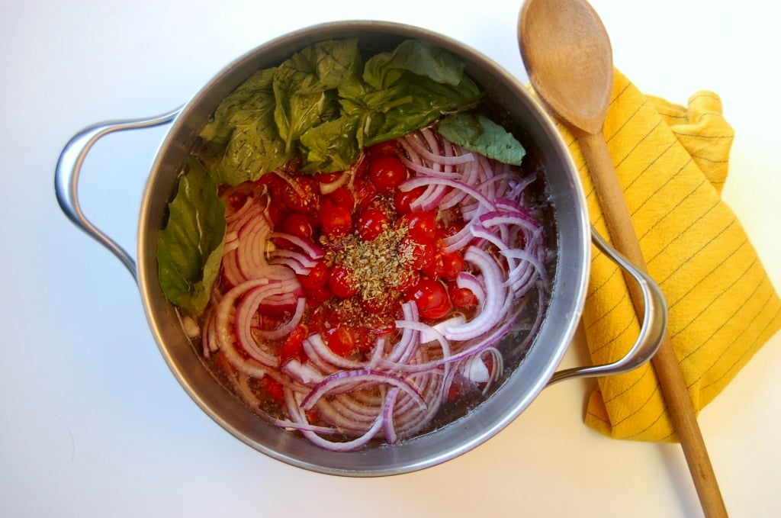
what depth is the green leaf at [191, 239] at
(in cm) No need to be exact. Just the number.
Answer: 39
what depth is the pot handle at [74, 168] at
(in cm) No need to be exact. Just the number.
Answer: 34
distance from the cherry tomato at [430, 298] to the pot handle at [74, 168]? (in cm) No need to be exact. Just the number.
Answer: 22
